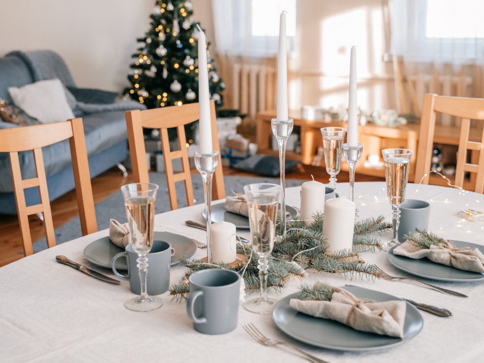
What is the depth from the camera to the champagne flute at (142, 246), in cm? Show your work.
Opposite edges: (139, 182), (143, 311)
Actual size parallel to the image plane ~ 22.0 cm
Size in the image = sqrt((143 - 139)**2 + (311 - 182)**2) = 129 px
Focal length ~ 560 px
Depth = focal length * actual size / size in the image = 560 * 22.0 / 129 = 95.5 cm
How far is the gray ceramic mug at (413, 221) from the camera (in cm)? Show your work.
Opposite edges: (405, 199), (404, 240)
Actual size parallel to the image plane ~ 9.1 cm
Size in the image = sqrt((405 - 404)**2 + (240 - 199)**2) = 41 px
Depth = focal length * actual size / size in the image = 560 * 9.1 / 41 = 124.3 cm
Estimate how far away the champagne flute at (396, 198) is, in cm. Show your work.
Opposite edges: (397, 148), (397, 244)
Actual size parallel to the image plane ~ 19.9 cm
Size in the image = 244 - 148 = 96 px
Depth = focal length * actual size / size in the image = 560 * 19.9 / 96 = 116.1 cm
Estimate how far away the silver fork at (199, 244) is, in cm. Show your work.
Opposite edges: (189, 238), (207, 246)
Actual size parallel to the image plane ~ 4.4 cm
Size in the image = sqrt((207 - 189)**2 + (246 - 238)**2) = 20 px
Depth = focal length * actual size / size in the image = 560 * 4.4 / 20 = 123.2 cm
